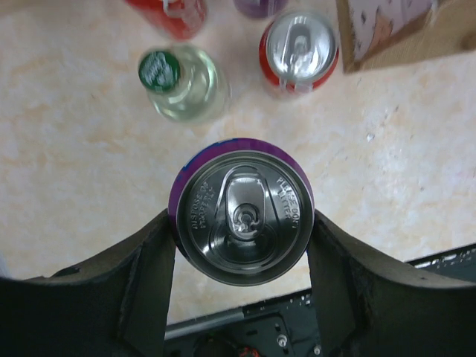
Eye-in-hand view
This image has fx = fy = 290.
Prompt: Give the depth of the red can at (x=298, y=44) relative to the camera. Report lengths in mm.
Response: 223 mm

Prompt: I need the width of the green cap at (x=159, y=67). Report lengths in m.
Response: 0.026 m

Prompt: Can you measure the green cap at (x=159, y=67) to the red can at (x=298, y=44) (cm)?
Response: 11.0 cm

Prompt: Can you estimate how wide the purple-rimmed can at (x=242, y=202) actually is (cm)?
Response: 5.8 cm

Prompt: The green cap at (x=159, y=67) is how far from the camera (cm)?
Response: 17.9 cm

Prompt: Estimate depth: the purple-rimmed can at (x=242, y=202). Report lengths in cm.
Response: 11.5 cm

